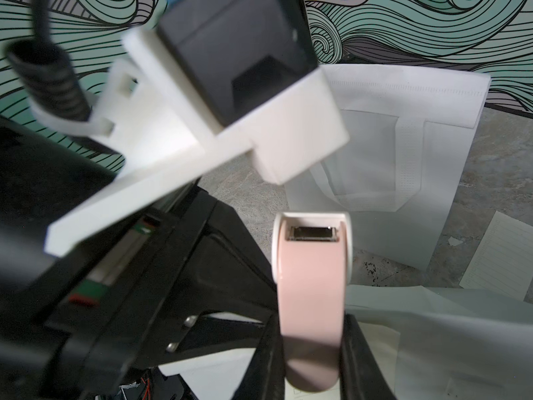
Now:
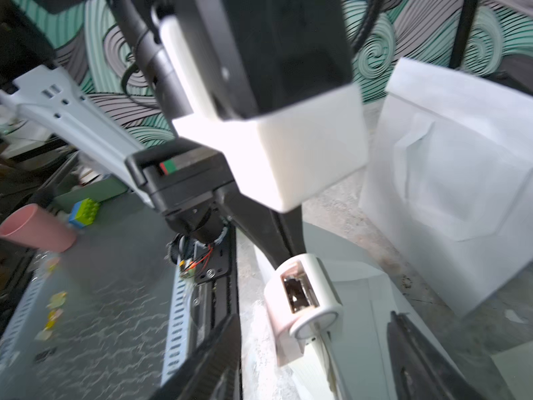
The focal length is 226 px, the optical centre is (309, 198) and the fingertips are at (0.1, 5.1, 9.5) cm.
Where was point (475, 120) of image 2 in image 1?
[359, 101]
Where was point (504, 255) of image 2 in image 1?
[435, 201]
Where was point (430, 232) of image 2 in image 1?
[370, 215]
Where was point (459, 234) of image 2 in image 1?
[395, 204]
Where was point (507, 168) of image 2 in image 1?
[404, 130]
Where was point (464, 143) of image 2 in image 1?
[360, 124]
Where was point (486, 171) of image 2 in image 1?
[389, 140]
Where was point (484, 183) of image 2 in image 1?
[394, 151]
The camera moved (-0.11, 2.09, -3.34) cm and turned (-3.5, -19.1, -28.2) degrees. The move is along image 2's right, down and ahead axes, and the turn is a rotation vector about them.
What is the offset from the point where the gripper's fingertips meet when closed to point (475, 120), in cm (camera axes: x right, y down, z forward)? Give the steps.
Match in image 1: (359, 101)
Lens distortion: small, but non-square pixels can throw off triangulation
Estimated depth: about 24.0 cm
Right of the camera: about 17.6 cm
Down from the camera: about -7.8 cm
From the fingertips = (right, down, depth) - fingertips = (17.6, -7.8, 24.0) - (0.1, 5.1, 9.5) = (17.5, -12.9, 14.5) cm
Would the fingertips close on that exact spot? no
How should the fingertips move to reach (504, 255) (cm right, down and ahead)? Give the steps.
Match in image 1: (435, 201)
Lens distortion: small
Corrected for the turn = (435, 201) rotated by (3.5, 19.1, 28.2) degrees = (536, 284)
Shift in x = 536 - 504 = 32 px
Pixels from centre = 536 - 309 = 227 px
Depth = (focal length * move right - pixels from centre * move ahead) / shift = (226 * (-0.11) - 227 * (-3.34)) / 32 = (-24.86 - (-758.18)) / 32 = 733.32 / 32 = 22.9 cm
Right of the camera: about 19.8 cm
Down from the camera: about 5.4 cm
From the fingertips = (right, down, depth) - fingertips = (19.8, 5.4, 22.9) - (0.1, 5.1, 9.5) = (19.7, 0.3, 13.4) cm
Would the fingertips close on that exact spot? no
